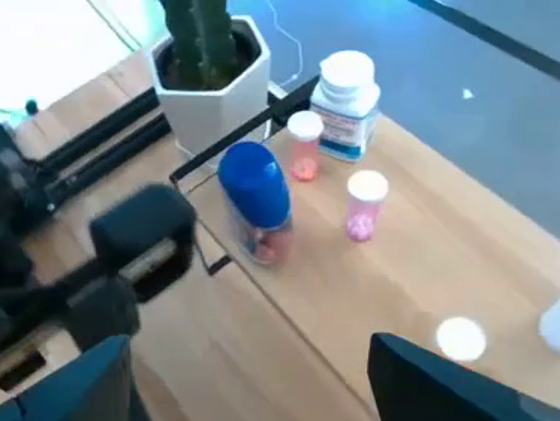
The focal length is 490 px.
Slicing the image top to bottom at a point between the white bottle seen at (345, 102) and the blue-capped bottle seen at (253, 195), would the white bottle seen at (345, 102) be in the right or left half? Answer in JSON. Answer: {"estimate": "right"}
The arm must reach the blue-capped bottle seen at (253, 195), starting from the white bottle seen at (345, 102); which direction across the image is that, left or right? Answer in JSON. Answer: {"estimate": "left"}
